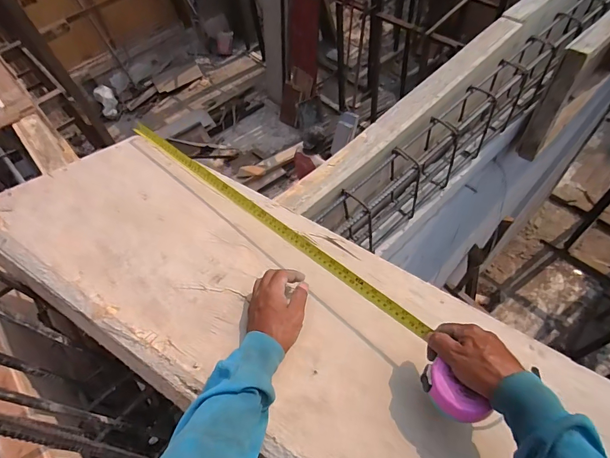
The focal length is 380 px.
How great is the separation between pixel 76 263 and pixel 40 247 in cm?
7.6

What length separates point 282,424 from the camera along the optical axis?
44.6 centimetres

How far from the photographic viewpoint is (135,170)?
2.474 ft

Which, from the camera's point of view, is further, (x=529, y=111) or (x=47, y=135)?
(x=529, y=111)

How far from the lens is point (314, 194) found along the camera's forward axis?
2.730ft

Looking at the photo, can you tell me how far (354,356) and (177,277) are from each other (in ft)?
0.963

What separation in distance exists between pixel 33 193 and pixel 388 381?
67.9 centimetres

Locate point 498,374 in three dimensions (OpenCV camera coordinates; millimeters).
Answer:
(200, 150, 388)

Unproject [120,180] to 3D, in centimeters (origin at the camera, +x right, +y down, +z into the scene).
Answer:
(-35.4, -9.4, 72.1)

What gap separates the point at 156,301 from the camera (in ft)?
1.805

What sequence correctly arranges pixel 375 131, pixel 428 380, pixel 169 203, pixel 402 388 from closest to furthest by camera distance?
pixel 428 380, pixel 402 388, pixel 169 203, pixel 375 131

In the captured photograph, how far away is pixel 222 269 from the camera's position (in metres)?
0.607

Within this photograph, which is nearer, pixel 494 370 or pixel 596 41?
pixel 494 370

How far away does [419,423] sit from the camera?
49.0 centimetres

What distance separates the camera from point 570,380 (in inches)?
21.38

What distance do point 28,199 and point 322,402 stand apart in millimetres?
610

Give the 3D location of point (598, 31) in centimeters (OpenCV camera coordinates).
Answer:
(83.8, -56.6, 107.4)

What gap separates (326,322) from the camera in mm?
556

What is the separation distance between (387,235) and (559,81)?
27.44 inches

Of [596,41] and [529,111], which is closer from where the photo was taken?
[596,41]

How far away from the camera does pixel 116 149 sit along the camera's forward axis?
802mm

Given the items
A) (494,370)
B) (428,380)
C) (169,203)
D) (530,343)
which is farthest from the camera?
(169,203)

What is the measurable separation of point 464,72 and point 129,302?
3.237 ft
